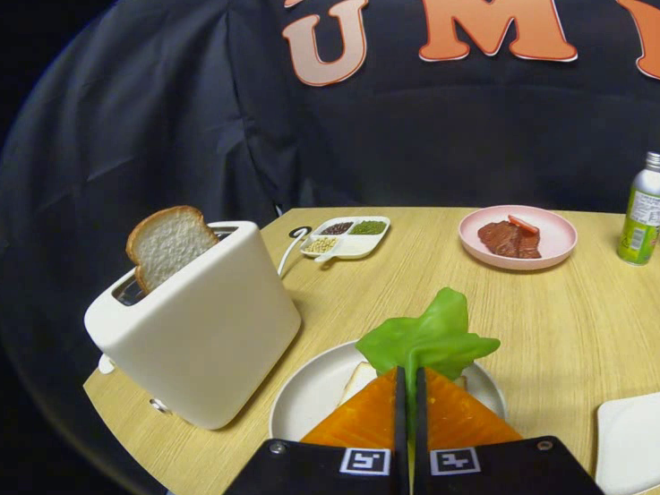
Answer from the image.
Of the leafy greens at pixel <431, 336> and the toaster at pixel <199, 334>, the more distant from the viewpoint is the toaster.
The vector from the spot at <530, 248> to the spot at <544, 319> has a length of 16.3 cm.
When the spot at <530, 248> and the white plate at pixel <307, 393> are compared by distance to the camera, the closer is the white plate at pixel <307, 393>.
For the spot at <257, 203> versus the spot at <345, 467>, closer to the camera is the spot at <345, 467>.
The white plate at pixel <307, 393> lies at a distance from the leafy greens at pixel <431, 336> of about 16.6 cm.
